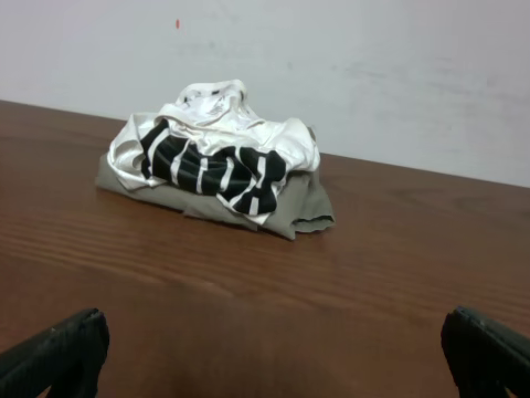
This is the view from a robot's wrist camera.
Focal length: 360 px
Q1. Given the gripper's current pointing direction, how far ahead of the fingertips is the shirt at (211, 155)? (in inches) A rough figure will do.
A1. 11 inches.

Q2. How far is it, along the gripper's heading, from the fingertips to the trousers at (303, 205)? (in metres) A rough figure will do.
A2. 0.29 metres.

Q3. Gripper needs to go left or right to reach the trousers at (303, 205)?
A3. Right.

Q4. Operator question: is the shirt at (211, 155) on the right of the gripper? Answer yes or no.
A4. No.

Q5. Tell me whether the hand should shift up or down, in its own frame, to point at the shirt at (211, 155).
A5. Shift down.

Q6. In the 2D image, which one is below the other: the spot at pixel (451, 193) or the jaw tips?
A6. The jaw tips appear below the spot at pixel (451, 193) in the 2D image.

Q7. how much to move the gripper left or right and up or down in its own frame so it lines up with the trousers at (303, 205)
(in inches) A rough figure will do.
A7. Right by 1 inch, down by 4 inches.

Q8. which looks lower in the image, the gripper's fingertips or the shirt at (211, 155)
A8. In the image, the gripper's fingertips appear lower than the shirt at (211, 155).

